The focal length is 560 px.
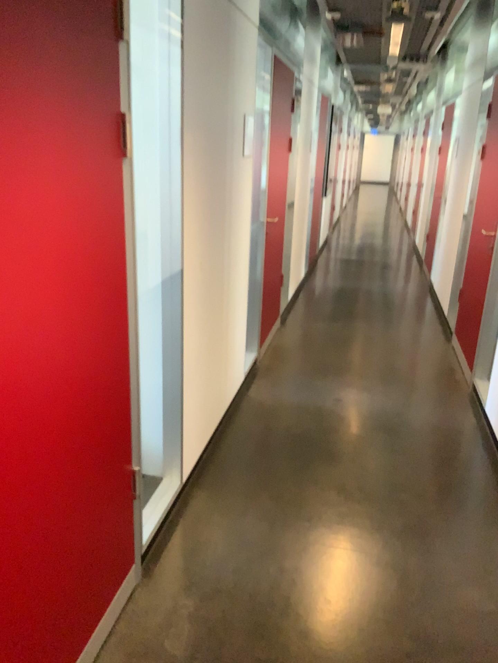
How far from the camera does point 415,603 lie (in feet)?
6.60

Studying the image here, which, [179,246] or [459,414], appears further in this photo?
[459,414]

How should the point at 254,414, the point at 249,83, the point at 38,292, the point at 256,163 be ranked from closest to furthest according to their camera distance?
the point at 38,292 → the point at 249,83 → the point at 254,414 → the point at 256,163

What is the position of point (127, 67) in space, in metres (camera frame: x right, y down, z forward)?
(-0.33, -0.71, 1.54)

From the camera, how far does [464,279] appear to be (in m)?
4.54

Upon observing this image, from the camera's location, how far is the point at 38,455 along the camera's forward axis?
1294 mm

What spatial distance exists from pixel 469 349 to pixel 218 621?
305 centimetres

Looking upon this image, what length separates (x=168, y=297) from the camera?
1.99 meters

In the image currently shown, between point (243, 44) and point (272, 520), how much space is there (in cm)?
219

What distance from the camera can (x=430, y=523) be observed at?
2.47 metres

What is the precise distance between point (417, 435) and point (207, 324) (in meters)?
1.47

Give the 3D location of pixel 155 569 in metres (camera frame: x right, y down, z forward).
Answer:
(-0.35, 0.94, 2.13)

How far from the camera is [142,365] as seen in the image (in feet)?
6.04

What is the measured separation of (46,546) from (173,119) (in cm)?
141

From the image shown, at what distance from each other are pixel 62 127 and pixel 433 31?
2.91 meters

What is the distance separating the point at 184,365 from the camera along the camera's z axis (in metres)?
2.28

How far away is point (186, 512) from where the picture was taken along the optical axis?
245 cm

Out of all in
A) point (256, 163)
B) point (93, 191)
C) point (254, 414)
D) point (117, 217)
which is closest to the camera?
point (93, 191)

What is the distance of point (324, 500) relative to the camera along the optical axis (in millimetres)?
2580

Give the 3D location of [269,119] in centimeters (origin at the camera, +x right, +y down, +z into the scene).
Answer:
(14, -136, 368)

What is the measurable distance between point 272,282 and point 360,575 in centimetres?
252

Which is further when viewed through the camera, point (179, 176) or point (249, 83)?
point (249, 83)

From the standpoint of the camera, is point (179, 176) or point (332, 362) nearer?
point (179, 176)
